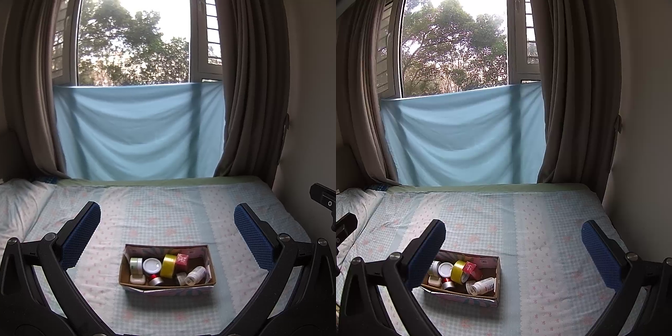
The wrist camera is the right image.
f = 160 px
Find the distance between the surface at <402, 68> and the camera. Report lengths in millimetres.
892

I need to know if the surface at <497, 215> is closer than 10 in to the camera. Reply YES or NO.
NO

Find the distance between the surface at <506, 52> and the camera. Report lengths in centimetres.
87.6

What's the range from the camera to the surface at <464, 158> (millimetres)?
1202

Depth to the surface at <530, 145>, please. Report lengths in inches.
45.1

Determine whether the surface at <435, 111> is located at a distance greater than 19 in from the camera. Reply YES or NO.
YES

